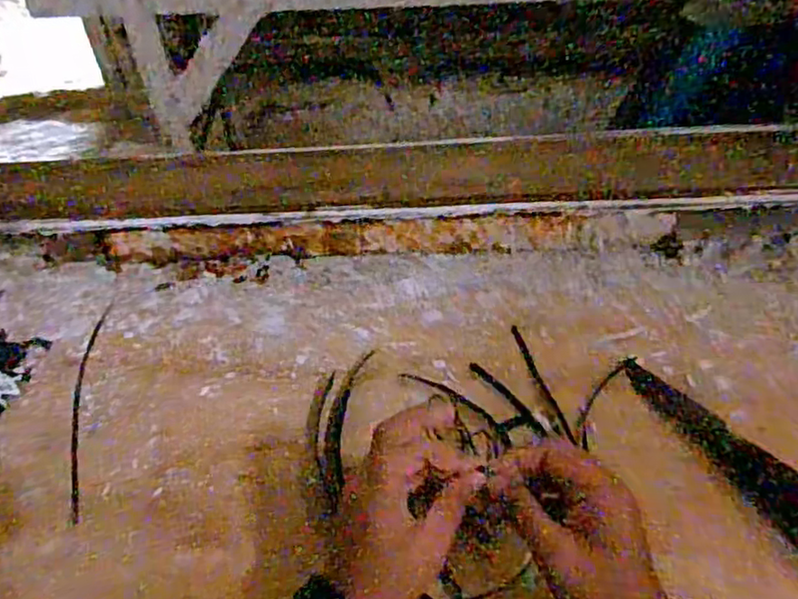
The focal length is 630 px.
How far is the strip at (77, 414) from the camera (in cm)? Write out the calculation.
Endpoints: (108, 305), (73, 524)
Real size: about 18.8 cm
Apparent size = sqrt((108 - 73)^2 + (524 - 305)^2) = 222 px
Depth = focal length * real size / apparent size = 630 * 18.8 / 222 = 53.4 cm
